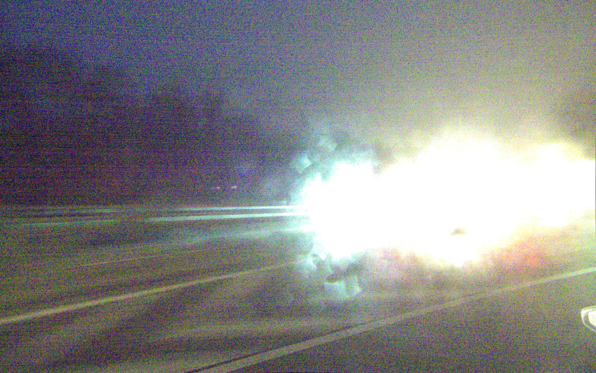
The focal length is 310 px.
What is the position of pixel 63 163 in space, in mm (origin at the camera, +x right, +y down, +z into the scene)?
(-27635, -2876, 35598)

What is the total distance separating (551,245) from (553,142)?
15.5 ft

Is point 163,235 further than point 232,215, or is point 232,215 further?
point 232,215

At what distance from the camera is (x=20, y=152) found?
110 feet

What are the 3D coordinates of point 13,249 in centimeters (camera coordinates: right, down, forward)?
(-938, 191, 998)

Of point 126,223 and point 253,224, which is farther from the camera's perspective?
point 253,224

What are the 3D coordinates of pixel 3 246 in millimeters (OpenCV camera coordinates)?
(-9783, 1825, 10082)

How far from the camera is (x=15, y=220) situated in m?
10.3

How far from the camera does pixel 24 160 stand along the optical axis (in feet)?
110

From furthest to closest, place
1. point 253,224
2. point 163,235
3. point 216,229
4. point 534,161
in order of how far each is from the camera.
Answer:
1. point 253,224
2. point 216,229
3. point 163,235
4. point 534,161

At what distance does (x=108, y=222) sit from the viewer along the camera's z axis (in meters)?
12.1

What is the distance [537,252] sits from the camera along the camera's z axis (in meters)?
7.25

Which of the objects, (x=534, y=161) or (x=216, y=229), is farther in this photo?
(x=216, y=229)

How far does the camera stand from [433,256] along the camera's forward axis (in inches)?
290

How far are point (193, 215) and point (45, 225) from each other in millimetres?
6691

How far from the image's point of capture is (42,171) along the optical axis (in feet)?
98.5

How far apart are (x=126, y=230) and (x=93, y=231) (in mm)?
1182

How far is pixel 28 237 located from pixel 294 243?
912 cm

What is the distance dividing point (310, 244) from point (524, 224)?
11.9 m

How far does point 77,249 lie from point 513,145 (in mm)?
14548

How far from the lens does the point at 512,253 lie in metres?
6.98

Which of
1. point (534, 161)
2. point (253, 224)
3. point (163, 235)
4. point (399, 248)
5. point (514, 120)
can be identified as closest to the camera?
point (399, 248)

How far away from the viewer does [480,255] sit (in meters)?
6.68
